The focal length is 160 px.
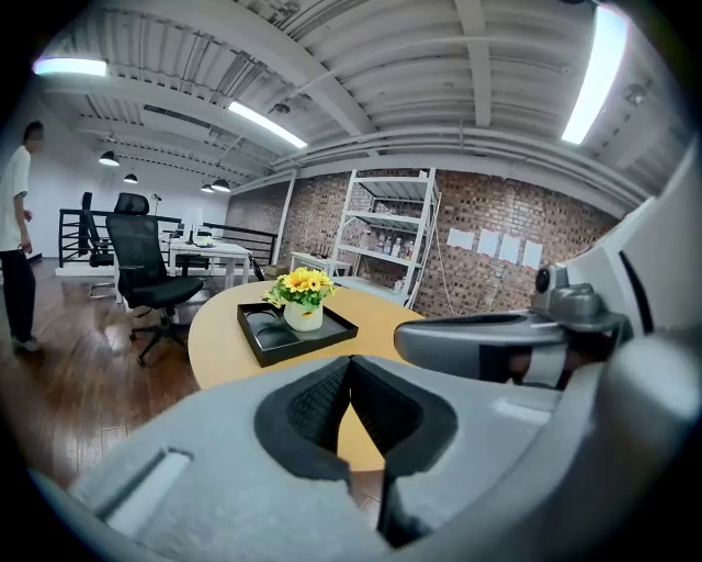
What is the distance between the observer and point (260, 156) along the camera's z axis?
122.09 inches

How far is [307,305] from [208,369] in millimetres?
273

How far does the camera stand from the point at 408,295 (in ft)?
6.701

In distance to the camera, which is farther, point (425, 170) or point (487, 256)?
point (425, 170)

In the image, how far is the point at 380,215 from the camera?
170.6 cm

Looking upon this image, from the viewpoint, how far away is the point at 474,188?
1.662 meters

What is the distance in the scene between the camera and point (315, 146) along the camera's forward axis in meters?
2.500

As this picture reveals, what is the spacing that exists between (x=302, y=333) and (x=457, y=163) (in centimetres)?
266.1

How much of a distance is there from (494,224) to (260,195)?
5.698m

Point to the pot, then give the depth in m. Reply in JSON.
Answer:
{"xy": [303, 317], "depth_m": 0.453}

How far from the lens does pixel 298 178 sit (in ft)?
11.245

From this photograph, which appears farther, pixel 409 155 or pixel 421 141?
pixel 409 155

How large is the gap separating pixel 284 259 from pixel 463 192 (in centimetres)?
364.6

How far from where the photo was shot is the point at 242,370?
0.271m

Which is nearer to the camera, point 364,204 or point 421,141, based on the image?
point 421,141

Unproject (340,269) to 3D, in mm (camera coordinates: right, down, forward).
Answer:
(-180, -165, 2674)

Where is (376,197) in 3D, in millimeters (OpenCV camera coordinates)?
(383, -1262, 2359)

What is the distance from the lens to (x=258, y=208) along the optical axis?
4.478 metres
